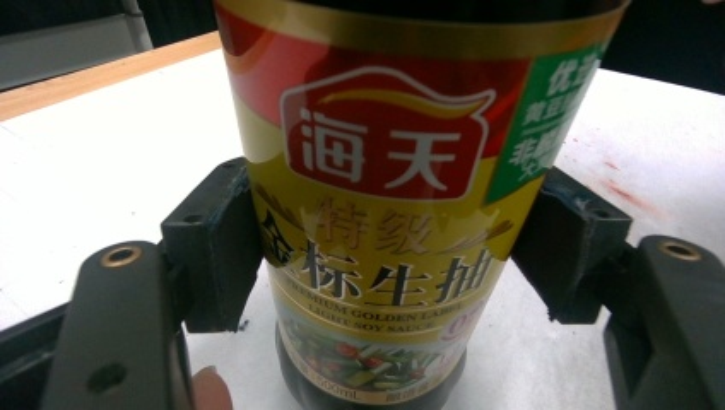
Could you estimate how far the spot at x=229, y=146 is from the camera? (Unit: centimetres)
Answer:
25.1 centimetres
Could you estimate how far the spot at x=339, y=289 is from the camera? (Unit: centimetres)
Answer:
6.3 centimetres
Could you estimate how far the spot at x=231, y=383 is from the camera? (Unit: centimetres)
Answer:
13.7 centimetres
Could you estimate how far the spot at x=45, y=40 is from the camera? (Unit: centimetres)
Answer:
118.8 centimetres
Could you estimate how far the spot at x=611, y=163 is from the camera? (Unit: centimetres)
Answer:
25.8 centimetres
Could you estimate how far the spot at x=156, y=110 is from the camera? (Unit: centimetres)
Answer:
28.2 centimetres
